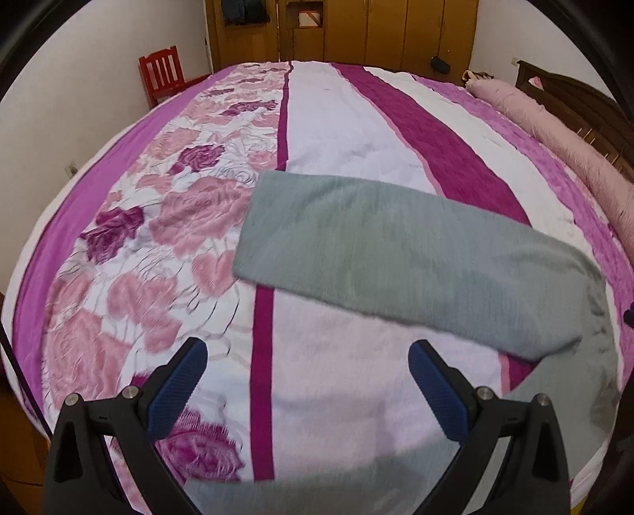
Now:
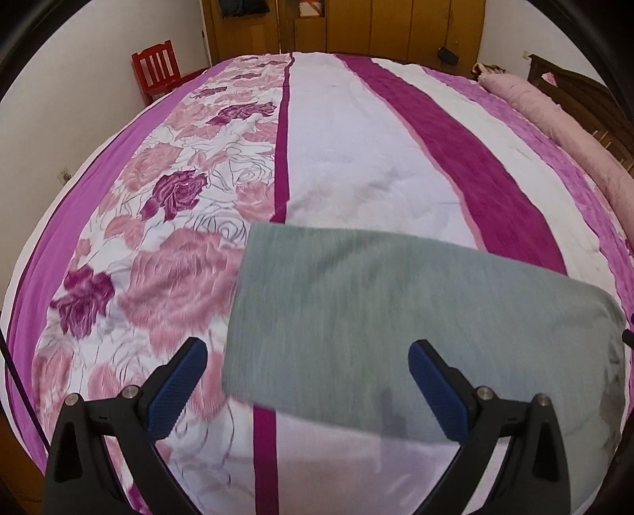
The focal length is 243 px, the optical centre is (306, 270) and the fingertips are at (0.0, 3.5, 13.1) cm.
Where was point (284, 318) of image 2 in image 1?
[283, 227]
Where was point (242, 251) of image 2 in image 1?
[253, 188]
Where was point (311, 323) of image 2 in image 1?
[303, 230]
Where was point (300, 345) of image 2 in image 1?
[295, 243]
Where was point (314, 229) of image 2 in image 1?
[306, 175]
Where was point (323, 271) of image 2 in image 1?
[313, 199]
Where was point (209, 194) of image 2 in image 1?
[227, 157]
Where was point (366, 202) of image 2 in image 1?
[347, 163]
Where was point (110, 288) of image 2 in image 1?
[140, 219]
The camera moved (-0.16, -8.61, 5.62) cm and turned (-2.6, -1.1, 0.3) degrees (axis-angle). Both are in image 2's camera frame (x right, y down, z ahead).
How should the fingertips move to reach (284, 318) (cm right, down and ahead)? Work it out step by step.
In image 1: (283, 227)
Lens distortion: small
Corrected for the turn = (283, 227) rotated by (2.6, 1.1, -0.3) degrees = (287, 216)
Parallax in y = 216 - 318 = -102 px
Pixels from centre = 216 - 270 = -54 px
Depth = (focal length × move down - pixels from centre × move ahead) / parallax = (243 × (-8.61) - (-54) × 5.62) / (-102) = (-2092.23 - (-303.48)) / (-102) = -1788.75 / (-102) = 17.5 cm
Right of the camera = (x - centre x) × depth / focal length = (284 - 306) × 17.5 / 243 = -1.6 cm
Down from the camera = (y - centre y) × depth / focal length = (318 - 270) × 17.5 / 243 = 3.5 cm
Offset = (right, down, depth) - fingertips = (-1.6, 3.5, 17.5) - (0.0, 3.5, 13.1) = (-1.6, 0.0, 4.4) cm
Between the fingers? no
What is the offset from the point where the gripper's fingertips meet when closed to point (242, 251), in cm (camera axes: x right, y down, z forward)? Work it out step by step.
In image 1: (253, 188)
Lens distortion: too large to triangulate
Depth ≈ 19.6 cm
Right of the camera ≈ -5.3 cm
Down from the camera ≈ -1.6 cm
Offset = (right, down, depth) - fingertips = (-5.3, -1.6, 19.6) - (0.0, 3.5, 13.1) = (-5.3, -5.1, 6.5) cm
Between the fingers? no
